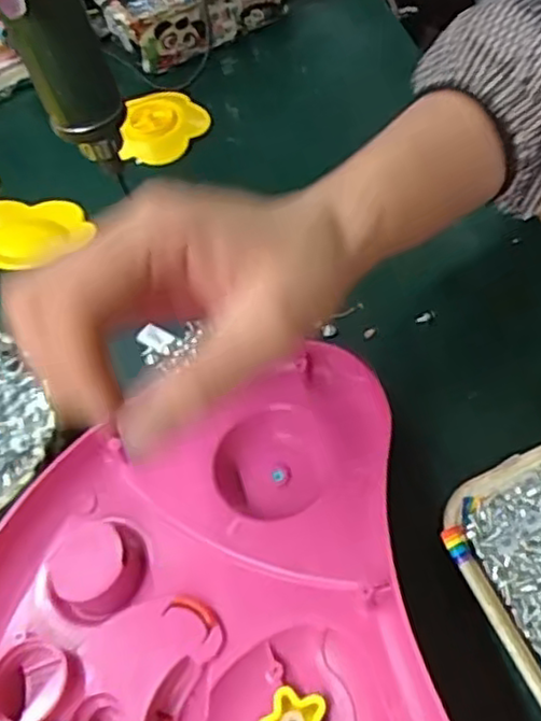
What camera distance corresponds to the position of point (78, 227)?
48.6 cm

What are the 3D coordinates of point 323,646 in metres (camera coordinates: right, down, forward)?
(0.022, 0.113, 0.306)

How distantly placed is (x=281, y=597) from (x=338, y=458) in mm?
65

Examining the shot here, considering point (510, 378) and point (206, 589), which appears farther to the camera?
point (510, 378)

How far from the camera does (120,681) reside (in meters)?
0.305

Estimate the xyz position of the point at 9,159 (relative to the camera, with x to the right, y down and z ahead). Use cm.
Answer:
(-19.6, -15.3, 54.8)

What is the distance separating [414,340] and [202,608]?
189 mm

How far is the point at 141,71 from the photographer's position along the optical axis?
1.899ft

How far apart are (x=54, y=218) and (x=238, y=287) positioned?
0.292 m

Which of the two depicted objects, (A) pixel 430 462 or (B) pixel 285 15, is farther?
(B) pixel 285 15

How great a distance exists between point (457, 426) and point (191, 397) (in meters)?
0.203

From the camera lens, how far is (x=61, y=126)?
0.398m

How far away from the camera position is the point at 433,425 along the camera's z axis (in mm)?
395

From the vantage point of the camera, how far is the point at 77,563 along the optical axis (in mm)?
316

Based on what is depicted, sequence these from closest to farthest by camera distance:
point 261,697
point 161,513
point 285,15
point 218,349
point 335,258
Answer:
point 218,349, point 335,258, point 261,697, point 161,513, point 285,15

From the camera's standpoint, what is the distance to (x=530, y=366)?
40.1 centimetres

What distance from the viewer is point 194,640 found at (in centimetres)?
30.7

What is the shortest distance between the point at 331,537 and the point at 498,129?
0.661ft

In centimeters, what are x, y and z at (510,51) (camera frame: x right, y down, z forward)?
(11.2, -14.5, 31.9)

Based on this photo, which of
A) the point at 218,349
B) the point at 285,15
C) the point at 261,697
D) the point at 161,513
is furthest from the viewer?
the point at 285,15

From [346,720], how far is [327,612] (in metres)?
0.039

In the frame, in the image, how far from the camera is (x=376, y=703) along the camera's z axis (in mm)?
293

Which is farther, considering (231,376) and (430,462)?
(430,462)
